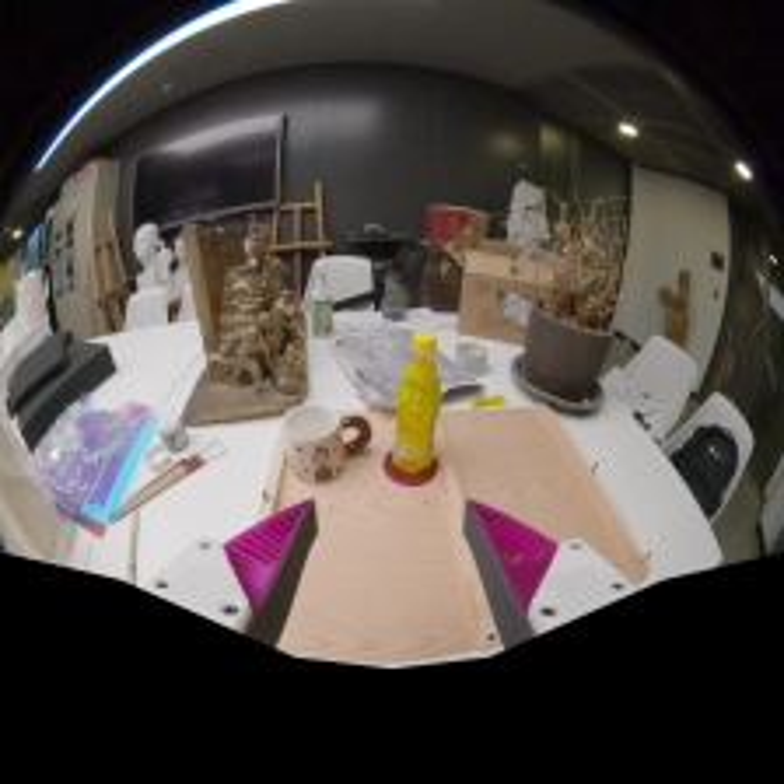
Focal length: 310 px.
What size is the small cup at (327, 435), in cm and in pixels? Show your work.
True size ≈ 11.5 cm
Opposite edges: (327, 407), (327, 481)
Apparent size = 481 - 407 = 74 px
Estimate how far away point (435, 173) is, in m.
2.033
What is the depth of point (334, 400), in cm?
64.9
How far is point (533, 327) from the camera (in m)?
0.650
